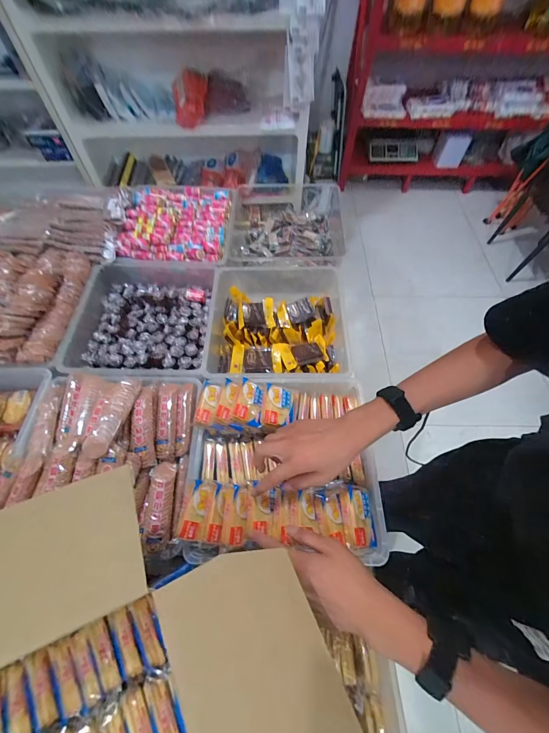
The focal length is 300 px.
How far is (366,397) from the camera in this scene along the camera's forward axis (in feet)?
4.26

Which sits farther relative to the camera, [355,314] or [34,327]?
[355,314]

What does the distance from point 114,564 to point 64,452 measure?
236mm

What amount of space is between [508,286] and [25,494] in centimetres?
196.2

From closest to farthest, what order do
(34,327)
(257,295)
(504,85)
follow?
(34,327)
(257,295)
(504,85)

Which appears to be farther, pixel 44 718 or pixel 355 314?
pixel 355 314

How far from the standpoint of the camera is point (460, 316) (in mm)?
1460

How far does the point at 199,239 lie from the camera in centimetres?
72.4

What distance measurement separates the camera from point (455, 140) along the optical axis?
150.8 centimetres

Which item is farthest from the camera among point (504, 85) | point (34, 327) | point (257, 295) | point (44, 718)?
point (504, 85)

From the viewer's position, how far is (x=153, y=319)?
698 mm

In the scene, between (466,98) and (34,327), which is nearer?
(34,327)

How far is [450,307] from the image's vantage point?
1.49m

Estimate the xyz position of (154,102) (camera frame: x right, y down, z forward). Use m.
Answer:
(-0.386, -0.845, 0.967)

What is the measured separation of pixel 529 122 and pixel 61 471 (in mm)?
2267

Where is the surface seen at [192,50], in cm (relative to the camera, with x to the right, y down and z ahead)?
(-23.5, -90.8, 86.9)

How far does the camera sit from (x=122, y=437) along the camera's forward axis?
0.47m

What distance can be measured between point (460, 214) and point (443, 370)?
1727mm

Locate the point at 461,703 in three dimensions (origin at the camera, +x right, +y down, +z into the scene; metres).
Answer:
(0.157, 0.282, 0.253)

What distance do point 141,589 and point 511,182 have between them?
7.515ft

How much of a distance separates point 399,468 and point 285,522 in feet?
1.99

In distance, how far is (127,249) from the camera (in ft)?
2.27

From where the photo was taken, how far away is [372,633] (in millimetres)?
297
